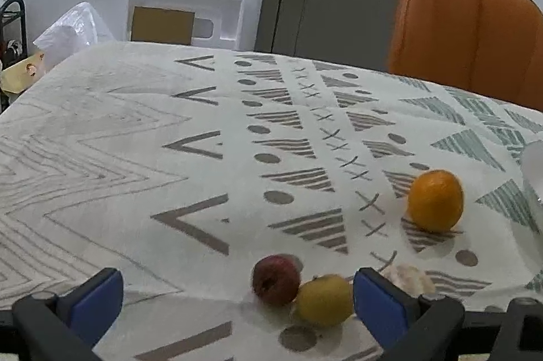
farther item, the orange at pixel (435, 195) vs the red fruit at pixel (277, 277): The orange
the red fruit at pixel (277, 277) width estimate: 0.023 meters
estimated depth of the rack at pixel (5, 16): 1.463 meters
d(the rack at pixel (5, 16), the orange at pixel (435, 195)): 1.766 meters
